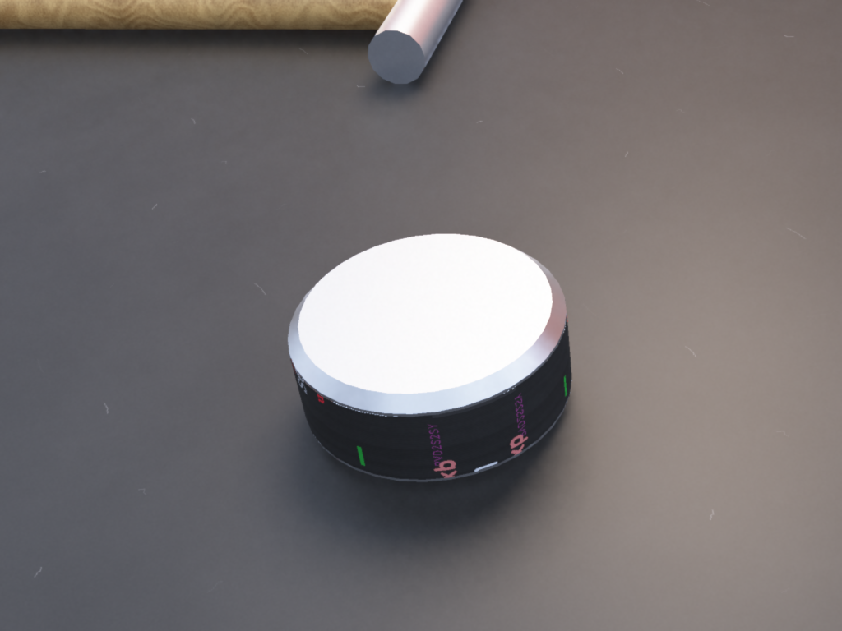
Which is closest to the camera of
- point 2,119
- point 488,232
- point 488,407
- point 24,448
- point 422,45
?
point 488,407

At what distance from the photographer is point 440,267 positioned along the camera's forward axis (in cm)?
39.2

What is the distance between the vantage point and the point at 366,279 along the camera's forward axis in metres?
0.392

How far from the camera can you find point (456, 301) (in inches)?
14.84

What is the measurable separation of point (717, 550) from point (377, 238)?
0.627 feet

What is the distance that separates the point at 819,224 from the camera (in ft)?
1.447

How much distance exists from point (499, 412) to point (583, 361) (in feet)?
0.192

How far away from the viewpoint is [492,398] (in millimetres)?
348

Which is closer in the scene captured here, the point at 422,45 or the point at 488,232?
the point at 488,232

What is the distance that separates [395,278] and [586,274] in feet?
0.264

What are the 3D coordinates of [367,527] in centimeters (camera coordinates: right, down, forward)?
(-1.5, 6.1, 35.7)

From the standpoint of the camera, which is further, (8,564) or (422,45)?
(422,45)

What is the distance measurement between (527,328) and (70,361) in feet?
0.562

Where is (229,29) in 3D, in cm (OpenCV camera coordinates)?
(-9.6, -14.5, 63.0)

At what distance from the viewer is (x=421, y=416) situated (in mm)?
347

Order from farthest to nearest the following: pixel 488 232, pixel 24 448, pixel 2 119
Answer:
pixel 2 119
pixel 488 232
pixel 24 448

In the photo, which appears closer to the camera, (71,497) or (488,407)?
(488,407)

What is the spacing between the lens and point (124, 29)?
25.82 inches

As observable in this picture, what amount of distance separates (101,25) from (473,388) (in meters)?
0.389

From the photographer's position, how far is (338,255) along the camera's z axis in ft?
1.529

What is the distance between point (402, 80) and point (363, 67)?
0.028 meters

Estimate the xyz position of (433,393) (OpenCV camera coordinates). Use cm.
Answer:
(0.4, 2.2, 34.6)

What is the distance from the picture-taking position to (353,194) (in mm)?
498
